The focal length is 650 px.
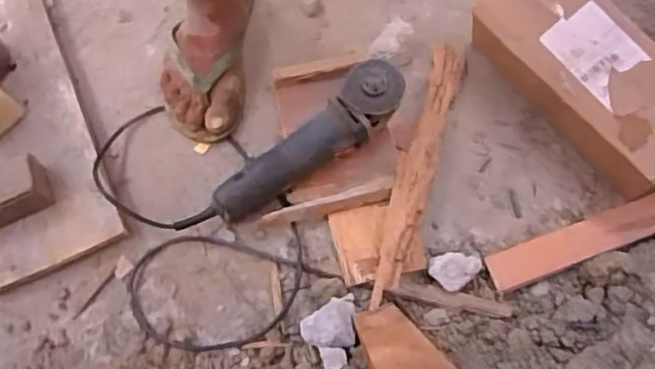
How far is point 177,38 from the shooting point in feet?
2.953

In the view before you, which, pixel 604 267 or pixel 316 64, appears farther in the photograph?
pixel 316 64

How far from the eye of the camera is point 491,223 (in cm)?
83.3

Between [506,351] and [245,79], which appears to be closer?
[506,351]

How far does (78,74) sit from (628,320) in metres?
0.780

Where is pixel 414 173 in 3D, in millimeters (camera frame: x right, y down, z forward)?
(112, -15, 823)

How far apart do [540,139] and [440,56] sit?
0.182 meters

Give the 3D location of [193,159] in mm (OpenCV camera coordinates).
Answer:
(-176, -33, 876)

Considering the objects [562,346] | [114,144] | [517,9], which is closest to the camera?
[562,346]

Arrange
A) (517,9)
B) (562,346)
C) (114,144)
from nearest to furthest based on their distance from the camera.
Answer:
1. (562,346)
2. (517,9)
3. (114,144)

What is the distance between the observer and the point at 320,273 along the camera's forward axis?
814 mm

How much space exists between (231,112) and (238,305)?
257mm

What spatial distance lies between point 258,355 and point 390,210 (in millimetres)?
234

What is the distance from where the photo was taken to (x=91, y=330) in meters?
0.807

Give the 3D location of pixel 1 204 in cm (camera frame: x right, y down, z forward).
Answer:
(-37.2, 2.3, 78.7)

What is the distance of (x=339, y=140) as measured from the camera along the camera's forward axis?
2.627ft

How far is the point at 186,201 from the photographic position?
849mm

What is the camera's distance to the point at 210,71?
879mm

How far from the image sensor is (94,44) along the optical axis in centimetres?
94.6

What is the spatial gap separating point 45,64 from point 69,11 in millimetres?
113

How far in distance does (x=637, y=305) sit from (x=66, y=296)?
0.682 m

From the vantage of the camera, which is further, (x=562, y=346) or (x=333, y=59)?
(x=333, y=59)

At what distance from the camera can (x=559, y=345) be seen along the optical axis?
722 mm
